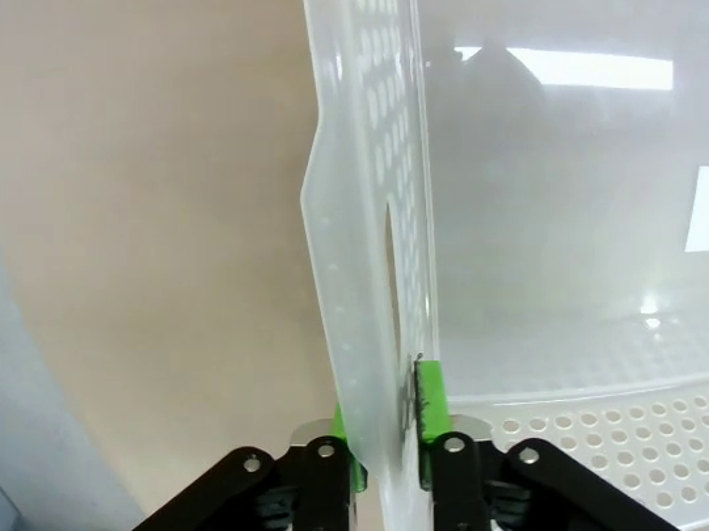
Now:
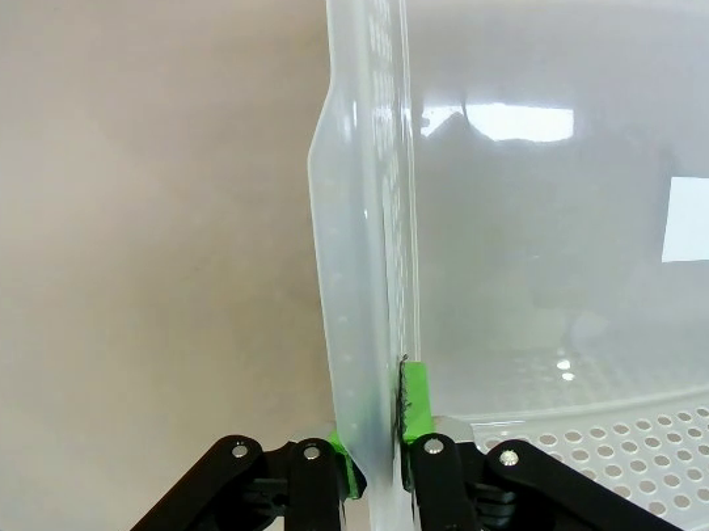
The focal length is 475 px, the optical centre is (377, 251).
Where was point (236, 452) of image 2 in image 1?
on the gripper
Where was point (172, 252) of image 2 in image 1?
out of view
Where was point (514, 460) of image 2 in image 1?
on the gripper
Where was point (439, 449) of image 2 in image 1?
on the gripper
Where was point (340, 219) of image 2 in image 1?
moved
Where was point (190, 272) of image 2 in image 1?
out of view
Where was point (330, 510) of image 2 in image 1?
on the gripper
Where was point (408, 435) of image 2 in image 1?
on the gripper
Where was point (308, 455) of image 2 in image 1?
on the gripper
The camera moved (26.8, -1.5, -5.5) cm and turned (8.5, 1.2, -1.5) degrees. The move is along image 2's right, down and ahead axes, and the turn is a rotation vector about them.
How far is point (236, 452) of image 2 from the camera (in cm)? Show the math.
Match in image 1: it moves with the camera, so can't triangulate
Depth ≈ 9.7 cm
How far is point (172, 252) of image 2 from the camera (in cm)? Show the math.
Match in image 1: out of view, so can't triangulate
Depth ≈ 19.6 cm
